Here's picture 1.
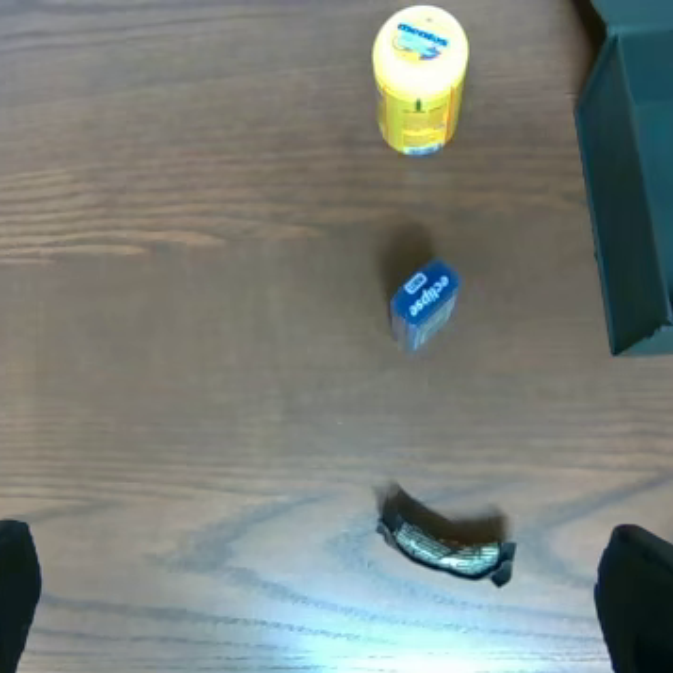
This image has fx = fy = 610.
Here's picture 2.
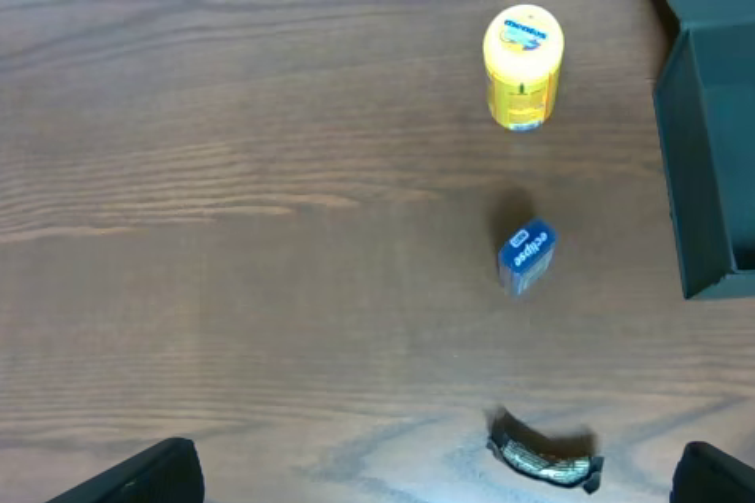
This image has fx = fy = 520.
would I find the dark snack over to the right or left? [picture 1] Right.
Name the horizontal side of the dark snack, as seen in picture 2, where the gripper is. Left.
